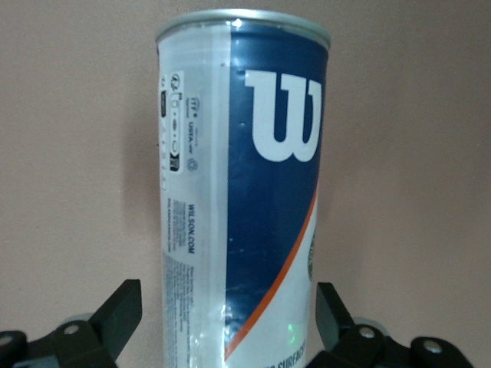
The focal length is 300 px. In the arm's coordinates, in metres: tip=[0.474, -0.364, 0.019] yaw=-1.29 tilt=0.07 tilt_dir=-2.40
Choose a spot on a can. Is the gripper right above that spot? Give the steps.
Can: at (242, 192)
Going straight down, the gripper lands at: (229, 299)
Gap right in the picture ≈ 0.008 m
Gap up in the picture ≈ 0.068 m
Picture right, in the arm's axes = (cos(yaw), sin(yaw)) = (cos(-1.29), sin(-1.29)) = (0.277, -0.961)
Picture up, in the arm's axes = (-sin(yaw), cos(yaw)) = (0.961, 0.277)
Move = gap right × picture right + gap up × picture up = 0.008 × (0.277, -0.961) + 0.068 × (0.961, 0.277) = (0.068, 0.011) m
Target = tip + move = (0.474, -0.364) + (0.068, 0.011) = (0.542, -0.353) m
Distance to move = √(0.068² + 0.011²) = 0.069 m
Lined up (within 0.02 m)? 0.069 ≥ 0.02, so no
